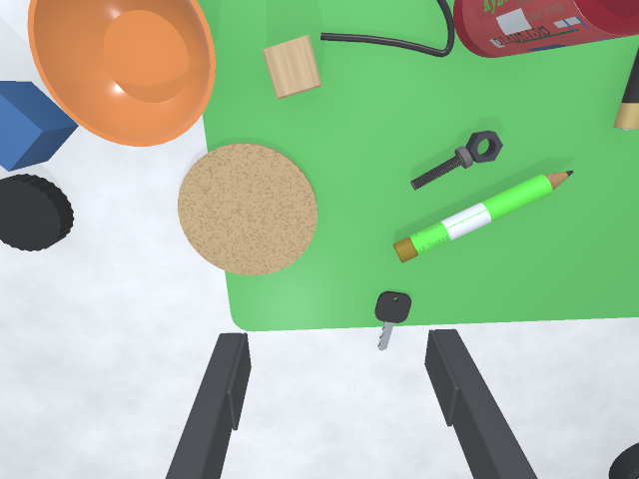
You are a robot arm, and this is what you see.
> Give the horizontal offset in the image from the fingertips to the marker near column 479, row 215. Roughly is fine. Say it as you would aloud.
right one hundred eight millimetres
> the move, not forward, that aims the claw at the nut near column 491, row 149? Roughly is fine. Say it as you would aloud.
right one hundred twelve millimetres and up forty-nine millimetres
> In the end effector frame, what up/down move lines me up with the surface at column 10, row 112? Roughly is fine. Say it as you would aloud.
up seventy-six millimetres
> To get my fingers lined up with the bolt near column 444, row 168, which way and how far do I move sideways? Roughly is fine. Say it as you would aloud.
right eighty millimetres
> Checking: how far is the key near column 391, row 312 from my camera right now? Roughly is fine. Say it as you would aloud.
three hundred two millimetres
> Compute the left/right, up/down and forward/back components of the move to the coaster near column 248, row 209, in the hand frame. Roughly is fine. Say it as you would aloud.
left fifty-eight millimetres, up seven millimetres and forward one hundred forty millimetres
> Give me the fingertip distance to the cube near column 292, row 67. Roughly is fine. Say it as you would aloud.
one hundred fifty-eight millimetres
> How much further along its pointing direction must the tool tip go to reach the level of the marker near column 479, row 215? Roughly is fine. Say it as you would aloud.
one hundred thirty-two millimetres
